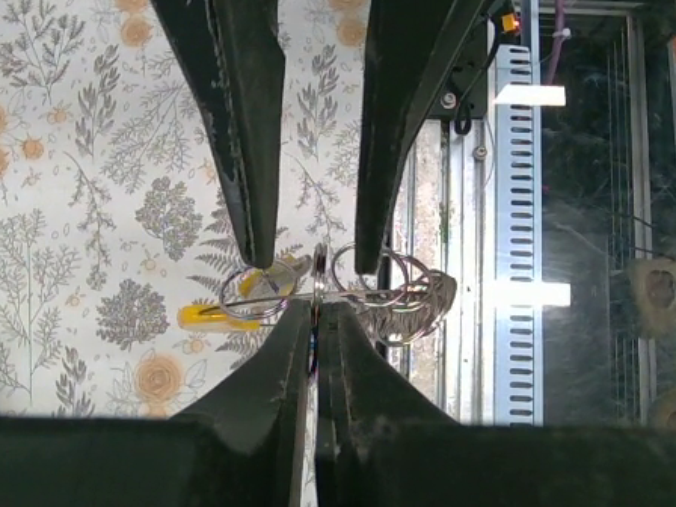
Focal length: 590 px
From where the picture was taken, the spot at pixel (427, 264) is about 51cm away.
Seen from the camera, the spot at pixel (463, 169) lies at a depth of 52cm.
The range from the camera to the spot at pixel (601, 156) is 52cm.
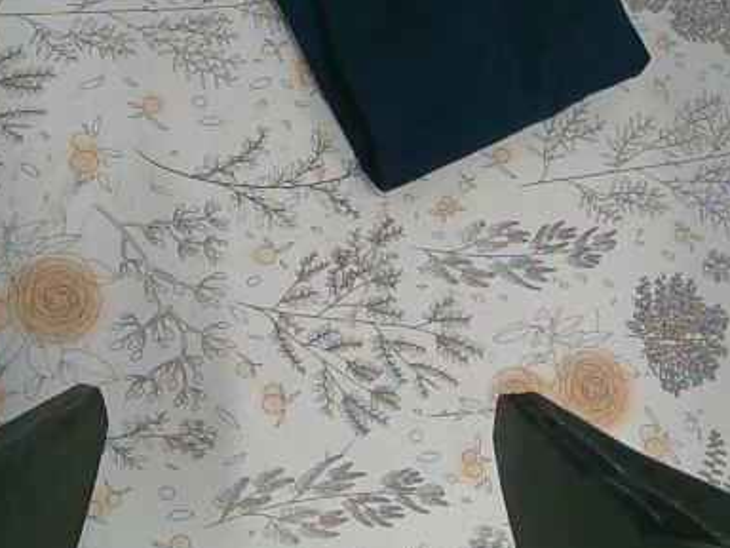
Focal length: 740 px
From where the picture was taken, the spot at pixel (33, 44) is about 34cm away.
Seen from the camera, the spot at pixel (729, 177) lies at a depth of 42cm.
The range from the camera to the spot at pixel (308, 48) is 37cm.
